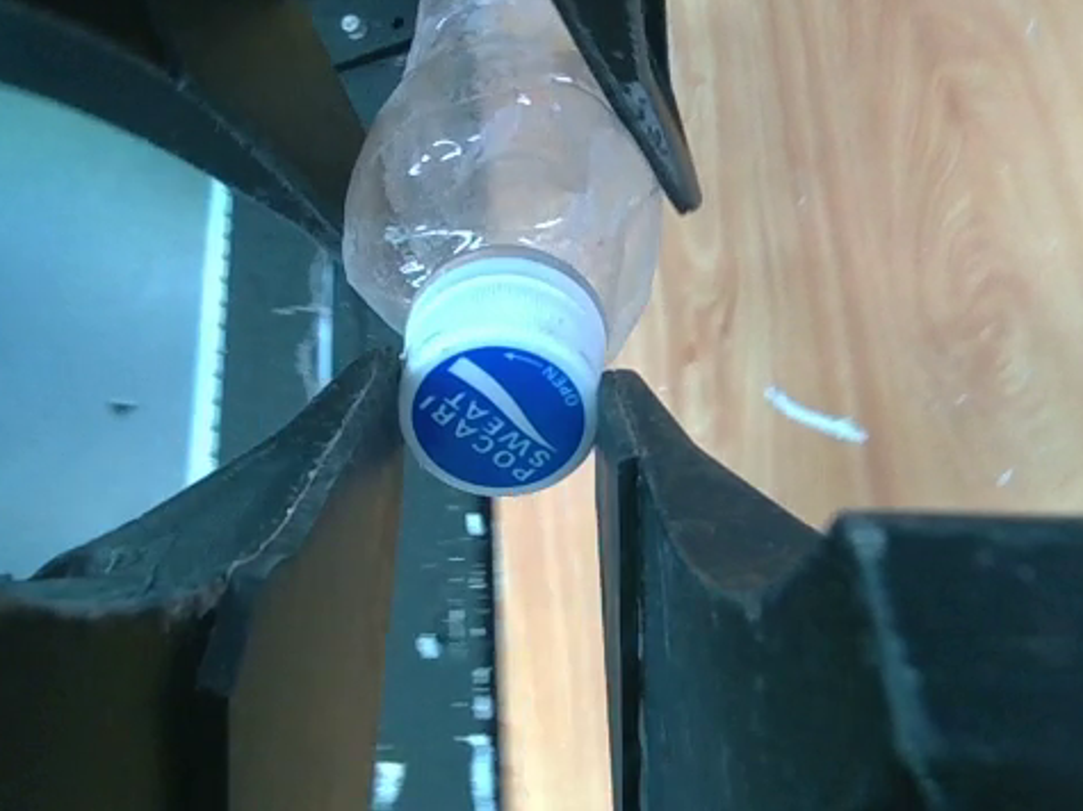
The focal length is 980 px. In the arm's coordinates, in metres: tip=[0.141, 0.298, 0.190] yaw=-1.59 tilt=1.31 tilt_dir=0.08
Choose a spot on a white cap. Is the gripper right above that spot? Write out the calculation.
White cap: pixel (505, 336)
Spot straight below the gripper: (500, 381)
Gap right in the picture ≈ 0.008 m
Gap up in the picture ≈ 0.001 m
Picture right, in the arm's axes = (cos(yaw), sin(yaw)) = (cos(-1.59), sin(-1.59)) = (-0.019, -1.000)
Picture up, in the arm's axes = (-sin(yaw), cos(yaw)) = (1.000, -0.019)
Move = gap right × picture right + gap up × picture up = 0.008 × (-0.019, -1.000) + 0.001 × (1.000, -0.019) = (0.001, -0.008) m
New position = tip + move = (0.141, 0.298) + (0.001, -0.008) = (0.142, 0.290) m
Distance to move = √(0.001² + (-0.008)²) = 0.008 m
Lined up (within 0.02 m)? 0.008 < 0.02, so yes
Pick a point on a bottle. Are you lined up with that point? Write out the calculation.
Bottle: pixel (505, 210)
Spot straight below the gripper: (500, 381)
Gap right in the picture ≈ -0.001 m
Gap up in the picture ≈ 0.031 m
Picture right, in the arm's axes = (cos(yaw), sin(yaw)) = (cos(-1.59), sin(-1.59)) = (-0.019, -1.000)
Picture up, in the arm's axes = (-sin(yaw), cos(yaw)) = (1.000, -0.019)
Move = gap right × picture right + gap up × picture up = -0.001 × (-0.019, -1.000) + 0.031 × (1.000, -0.019) = (0.031, 0.000) m
New position = tip + move = (0.141, 0.298) + (0.031, 0.000) = (0.172, 0.298) m
Distance to move = √(0.031² + 0.000²) = 0.031 m
Lined up (within 0.02 m)? 0.031 ≥ 0.02, so no
